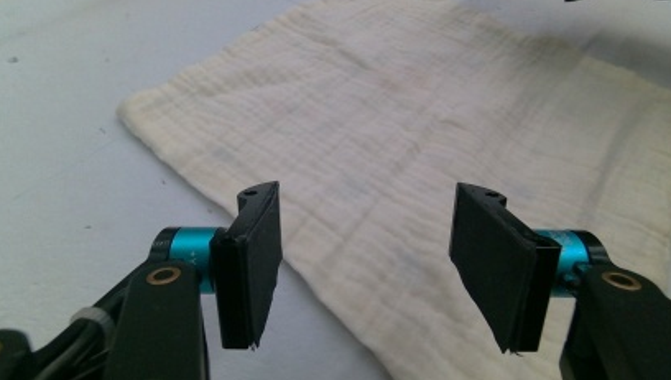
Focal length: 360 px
Measure the spot at pixel <255, 201> to the spot at pixel <555, 249>, straight line. Give it in centimeters. Digits only.
Answer: 6.8
Who's closer to the camera, the spot at pixel <555, 249> or the spot at pixel <306, 38>?
Answer: spot at pixel <555, 249>
How far does the spot at pixel <658, 64> lie from the point of view of this shot (centimeters)? Digits only.
Answer: 30.3
Do you think the spot at pixel <242, 217> or the spot at pixel <380, 94> is closer to the camera?
Answer: spot at pixel <242, 217>
Is the spot at pixel <40, 194> further away from the camera than the spot at pixel <255, 201>? Return a boolean.
Answer: true
